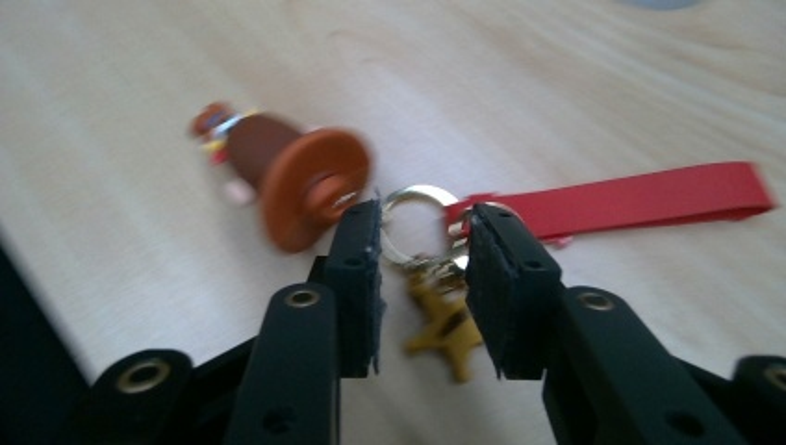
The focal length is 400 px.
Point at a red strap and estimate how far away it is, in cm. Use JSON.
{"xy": [710, 191], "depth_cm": 13.5}
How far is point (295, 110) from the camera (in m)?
0.15
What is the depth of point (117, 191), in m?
0.14
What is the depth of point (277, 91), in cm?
15.9
